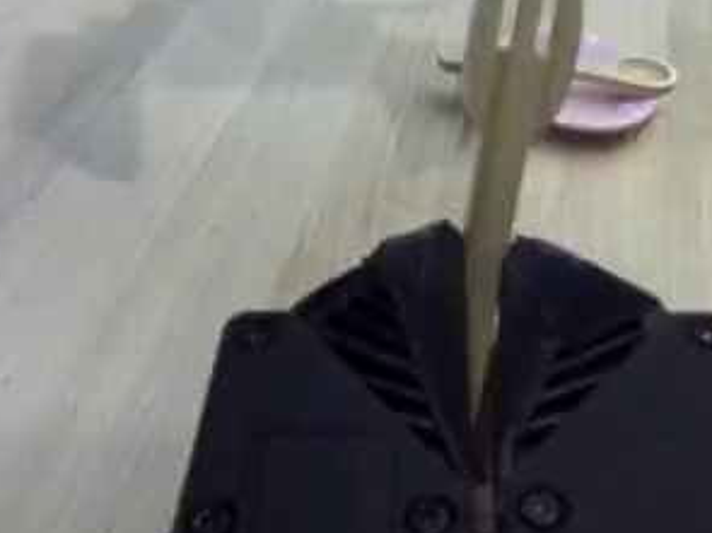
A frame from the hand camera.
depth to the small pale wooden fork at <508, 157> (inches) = 7.1
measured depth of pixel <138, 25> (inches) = 15.9
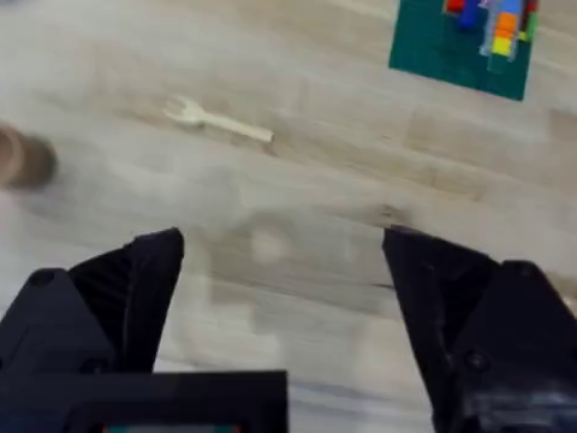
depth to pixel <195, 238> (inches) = 17.6
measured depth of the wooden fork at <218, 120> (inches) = 17.8
